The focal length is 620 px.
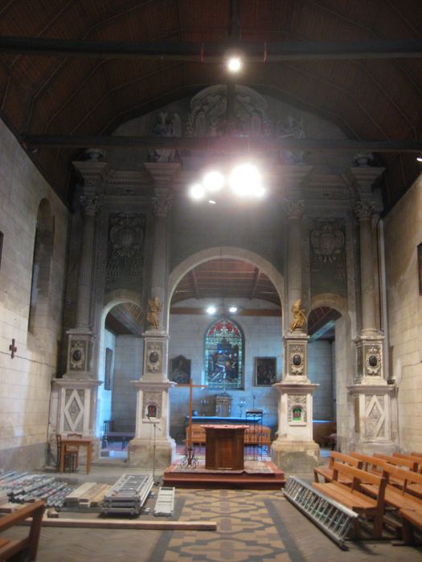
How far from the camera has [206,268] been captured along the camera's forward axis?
829 inches

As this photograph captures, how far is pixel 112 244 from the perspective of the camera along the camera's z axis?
16703 millimetres

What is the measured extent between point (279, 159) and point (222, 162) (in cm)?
220

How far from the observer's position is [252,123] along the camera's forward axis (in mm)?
16906

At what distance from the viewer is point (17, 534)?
750 centimetres

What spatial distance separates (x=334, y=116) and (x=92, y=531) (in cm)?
1270

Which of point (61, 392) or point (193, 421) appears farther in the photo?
point (193, 421)

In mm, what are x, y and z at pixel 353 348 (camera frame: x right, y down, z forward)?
(3671, 1732, 16031)

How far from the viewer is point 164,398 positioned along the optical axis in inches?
602

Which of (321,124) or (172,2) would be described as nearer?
(172,2)

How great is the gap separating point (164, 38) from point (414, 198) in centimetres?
690

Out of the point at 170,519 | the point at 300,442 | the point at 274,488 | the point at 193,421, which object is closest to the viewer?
the point at 170,519

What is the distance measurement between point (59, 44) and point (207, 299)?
17721 mm

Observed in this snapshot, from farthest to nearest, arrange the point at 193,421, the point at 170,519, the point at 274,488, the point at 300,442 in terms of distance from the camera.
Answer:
1. the point at 193,421
2. the point at 300,442
3. the point at 274,488
4. the point at 170,519

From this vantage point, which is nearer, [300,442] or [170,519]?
[170,519]

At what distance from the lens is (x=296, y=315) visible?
1566 cm

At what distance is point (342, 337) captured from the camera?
17578mm

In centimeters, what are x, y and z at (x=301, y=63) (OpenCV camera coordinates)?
(223, -540, 1537)

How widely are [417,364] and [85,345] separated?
7.90 m

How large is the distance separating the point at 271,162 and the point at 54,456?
359 inches

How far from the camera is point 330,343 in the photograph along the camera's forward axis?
1046 inches

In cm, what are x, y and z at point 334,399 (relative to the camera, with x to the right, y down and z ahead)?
(511, 490, 2566)

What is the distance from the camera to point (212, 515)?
910 centimetres
